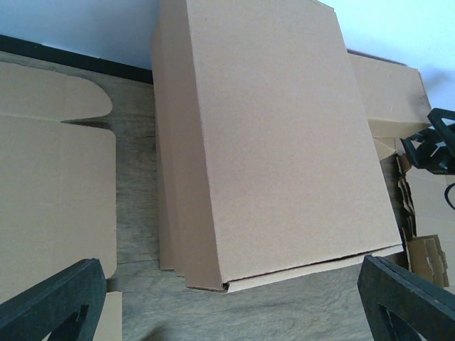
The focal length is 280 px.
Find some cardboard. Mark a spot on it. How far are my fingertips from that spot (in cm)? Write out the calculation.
Where the fingertips would meet: pixel (232, 274), depth ≈ 9.5 cm
Cardboard: pixel (279, 202), depth ≈ 18.7 cm
Forward = object depth − fingertip depth = 18.7 − 9.5 = 9.2 cm
Right of the fingertips ≈ 3.2 cm
Down from the fingertips ≈ -1.5 cm
Distance = √(forward² + right² + down²) = √(9.2² + 3.2² + (-1.5)²) = 9.9 cm
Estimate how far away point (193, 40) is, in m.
0.193
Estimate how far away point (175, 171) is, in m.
0.224
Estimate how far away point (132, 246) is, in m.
0.307
